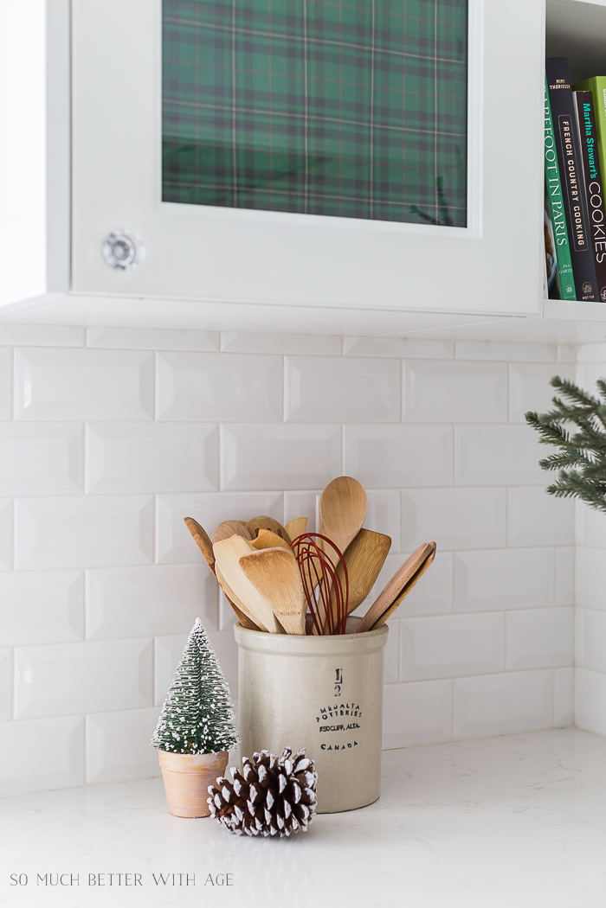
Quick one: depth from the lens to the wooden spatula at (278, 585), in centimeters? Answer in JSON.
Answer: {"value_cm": 133.8}
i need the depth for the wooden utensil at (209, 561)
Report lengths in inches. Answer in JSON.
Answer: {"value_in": 57.3}
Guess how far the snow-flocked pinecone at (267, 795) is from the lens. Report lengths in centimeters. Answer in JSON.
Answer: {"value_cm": 131.5}
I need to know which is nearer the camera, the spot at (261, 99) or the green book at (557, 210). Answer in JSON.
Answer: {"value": "spot at (261, 99)"}
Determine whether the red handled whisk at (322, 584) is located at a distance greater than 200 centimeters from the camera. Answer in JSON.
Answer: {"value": false}
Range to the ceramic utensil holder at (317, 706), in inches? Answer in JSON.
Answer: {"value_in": 53.5}
